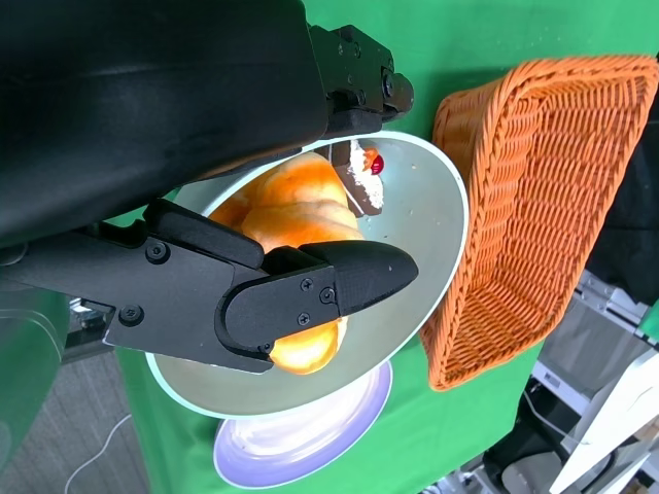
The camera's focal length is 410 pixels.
The depth of the spot at pixel (209, 452) is 0.40 metres.
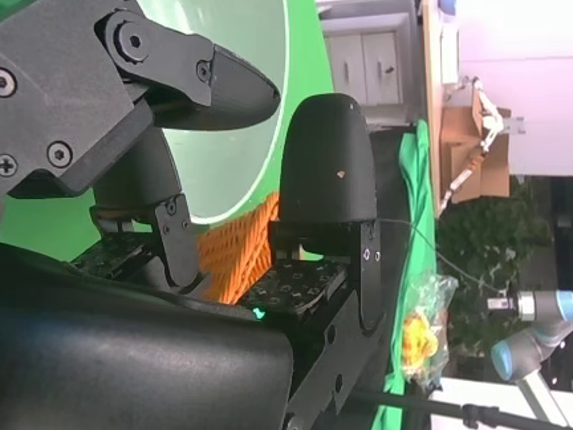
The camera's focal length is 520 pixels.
The depth of the spot at pixel (246, 251) is 0.44 metres.
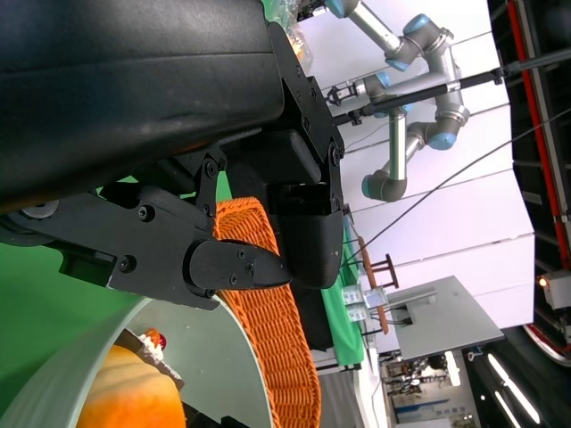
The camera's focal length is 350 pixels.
The depth of the spot at pixel (438, 374) is 4.50 metres.
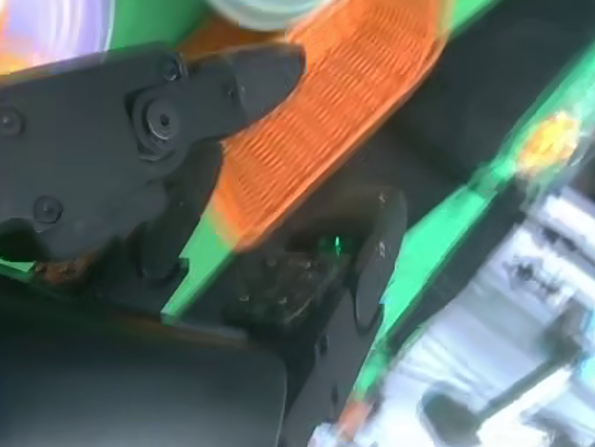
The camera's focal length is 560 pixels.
The depth of the spot at pixel (584, 364) is 1.36 metres.
